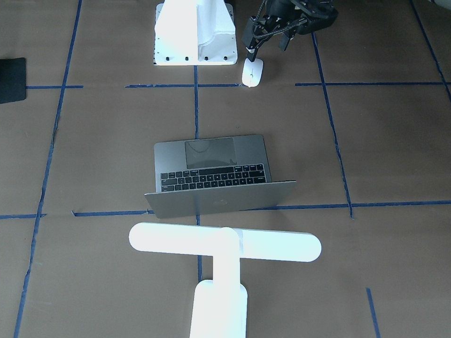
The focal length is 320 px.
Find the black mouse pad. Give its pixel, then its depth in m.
(0, 80), 0.970 m
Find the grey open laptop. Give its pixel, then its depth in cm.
(181, 183), 85.2 cm
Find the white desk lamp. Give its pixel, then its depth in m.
(219, 308), 0.423 m
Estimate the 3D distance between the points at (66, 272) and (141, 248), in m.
0.406
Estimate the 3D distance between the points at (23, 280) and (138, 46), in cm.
75.0
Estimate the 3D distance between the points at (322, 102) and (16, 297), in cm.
95.7
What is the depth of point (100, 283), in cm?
75.3
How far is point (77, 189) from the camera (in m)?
0.846
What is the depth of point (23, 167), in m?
0.862
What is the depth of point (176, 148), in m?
0.893
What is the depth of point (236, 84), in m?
1.007
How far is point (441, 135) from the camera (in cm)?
96.5
